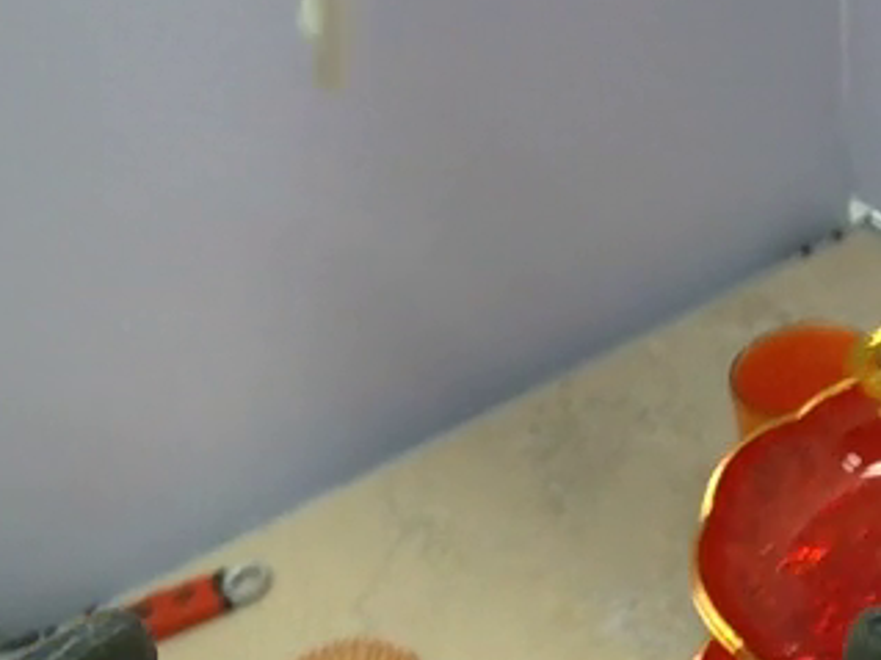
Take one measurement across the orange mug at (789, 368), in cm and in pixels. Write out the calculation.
True span ≈ 8.5 cm
Edges: (732, 395), (862, 335)
Span in pixels = √((862 − 732)² + (395 − 335)²) = 143 px
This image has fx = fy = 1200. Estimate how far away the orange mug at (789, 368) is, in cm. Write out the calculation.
Distance from the camera = focal length × true span / span in pixels = 1200 × 8.5 / 143 = 71.3 cm
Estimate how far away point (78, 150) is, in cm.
69.0
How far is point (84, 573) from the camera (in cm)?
85.3
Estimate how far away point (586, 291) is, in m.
0.906
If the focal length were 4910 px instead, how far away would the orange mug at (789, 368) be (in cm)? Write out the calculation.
Distance from the camera = focal length × true span / span in pixels = 4910 × 8.5 / 143 = 291.9 cm
